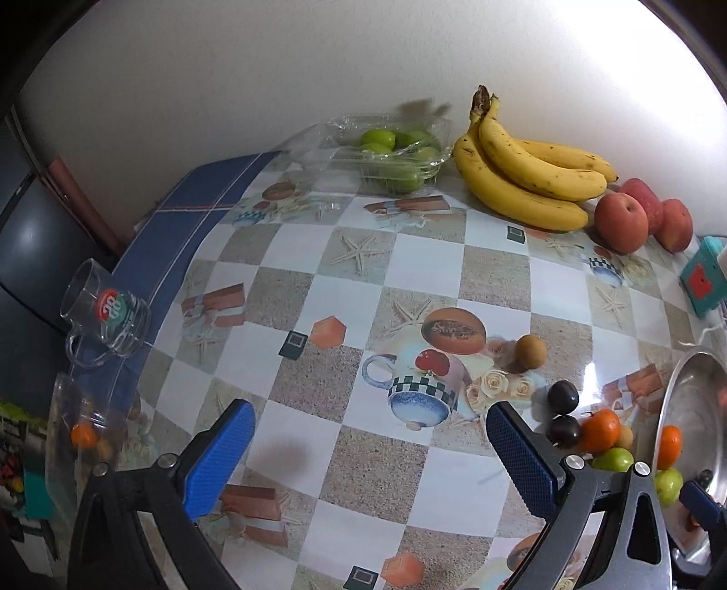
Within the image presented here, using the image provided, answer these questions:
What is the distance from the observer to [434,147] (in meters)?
0.277

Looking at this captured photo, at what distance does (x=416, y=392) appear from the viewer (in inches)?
7.92

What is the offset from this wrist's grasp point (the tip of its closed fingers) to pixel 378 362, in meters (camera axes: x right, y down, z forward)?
(0.009, -0.001, 0.086)

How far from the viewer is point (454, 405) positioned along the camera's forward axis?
19.2 centimetres

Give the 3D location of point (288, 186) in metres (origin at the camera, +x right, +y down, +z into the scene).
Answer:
(-0.110, -0.185, 0.347)

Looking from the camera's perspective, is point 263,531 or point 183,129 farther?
point 183,129

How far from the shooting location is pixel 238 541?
0.515ft

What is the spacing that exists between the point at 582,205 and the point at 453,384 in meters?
0.303

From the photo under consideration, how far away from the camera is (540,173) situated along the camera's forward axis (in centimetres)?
21.4

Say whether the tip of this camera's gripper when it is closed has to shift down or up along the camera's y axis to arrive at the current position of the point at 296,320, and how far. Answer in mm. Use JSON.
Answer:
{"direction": "up", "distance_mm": 34}

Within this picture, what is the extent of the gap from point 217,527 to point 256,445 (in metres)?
0.091

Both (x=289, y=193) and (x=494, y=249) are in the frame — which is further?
(x=289, y=193)

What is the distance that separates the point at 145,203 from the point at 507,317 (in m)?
0.976

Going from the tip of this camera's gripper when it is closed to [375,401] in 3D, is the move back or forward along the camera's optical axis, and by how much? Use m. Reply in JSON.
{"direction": "forward", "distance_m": 0.072}

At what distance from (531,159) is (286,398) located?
1.068 feet

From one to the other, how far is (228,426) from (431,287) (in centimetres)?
19.7

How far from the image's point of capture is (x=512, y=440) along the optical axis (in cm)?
8.3

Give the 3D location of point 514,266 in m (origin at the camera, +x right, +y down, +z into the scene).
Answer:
(0.137, -0.050, 0.233)

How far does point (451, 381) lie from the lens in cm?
20.1

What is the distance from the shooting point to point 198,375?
23.4 centimetres

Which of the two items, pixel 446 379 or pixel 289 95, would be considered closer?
pixel 446 379

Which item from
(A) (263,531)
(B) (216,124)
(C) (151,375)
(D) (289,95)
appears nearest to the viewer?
(A) (263,531)

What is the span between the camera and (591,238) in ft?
0.786

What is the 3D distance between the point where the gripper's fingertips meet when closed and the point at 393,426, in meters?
0.078

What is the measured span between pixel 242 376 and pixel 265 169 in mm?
339

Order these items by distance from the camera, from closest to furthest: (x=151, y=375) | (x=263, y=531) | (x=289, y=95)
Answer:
1. (x=263, y=531)
2. (x=151, y=375)
3. (x=289, y=95)

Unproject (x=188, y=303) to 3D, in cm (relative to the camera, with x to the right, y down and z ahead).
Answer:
(-20.8, -1.8, 27.7)
